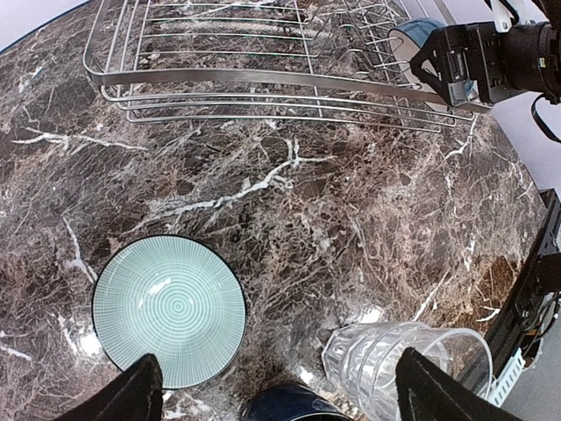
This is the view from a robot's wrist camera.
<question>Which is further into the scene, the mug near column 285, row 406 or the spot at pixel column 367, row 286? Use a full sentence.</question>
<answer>Between the mug near column 285, row 406 and the spot at pixel column 367, row 286, the more distant from the lens is the spot at pixel column 367, row 286.</answer>
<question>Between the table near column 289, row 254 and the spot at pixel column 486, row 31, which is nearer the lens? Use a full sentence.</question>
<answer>When the spot at pixel column 486, row 31 and the table near column 289, row 254 are compared by distance to the camera, the closer is the spot at pixel column 486, row 31.</answer>
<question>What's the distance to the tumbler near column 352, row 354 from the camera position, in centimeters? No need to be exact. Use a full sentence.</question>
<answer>Along the camera's viewing axis, the tumbler near column 352, row 354 is 21 centimeters out.</answer>
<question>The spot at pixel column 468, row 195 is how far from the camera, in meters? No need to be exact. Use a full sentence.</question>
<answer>The distance between the lens and the spot at pixel column 468, row 195 is 0.36 meters.</answer>
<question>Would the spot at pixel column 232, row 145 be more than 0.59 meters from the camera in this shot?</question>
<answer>no</answer>
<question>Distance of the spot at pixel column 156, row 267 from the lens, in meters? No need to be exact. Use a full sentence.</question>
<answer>Seen from the camera, the spot at pixel column 156, row 267 lies at a depth of 0.20 meters.</answer>
